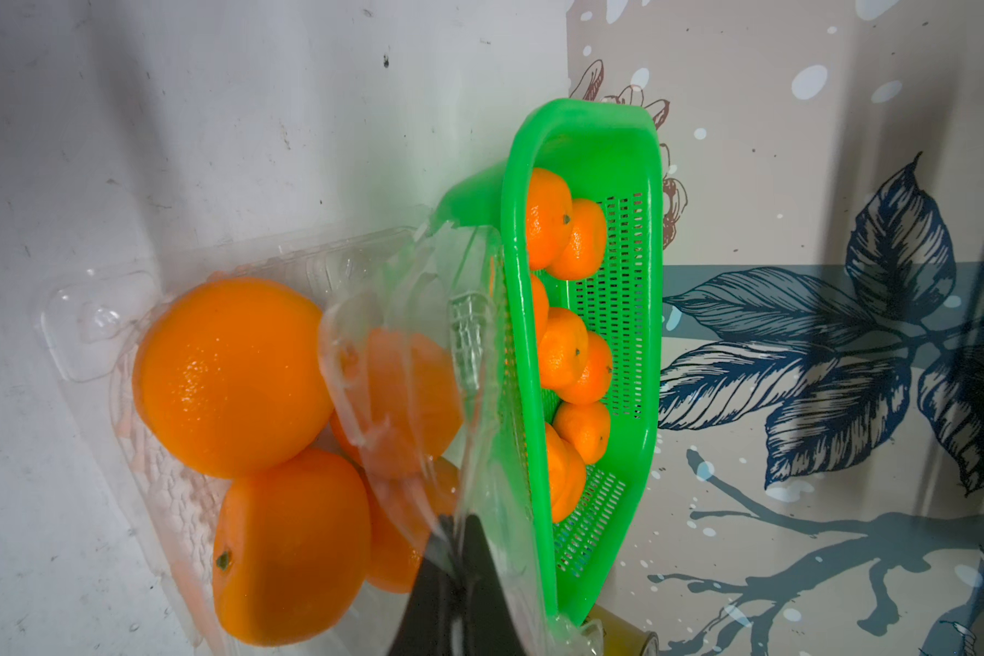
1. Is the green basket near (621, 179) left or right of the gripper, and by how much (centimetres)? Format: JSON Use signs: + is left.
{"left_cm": -16}
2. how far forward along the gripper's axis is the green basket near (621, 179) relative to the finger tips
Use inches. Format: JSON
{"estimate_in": 13}
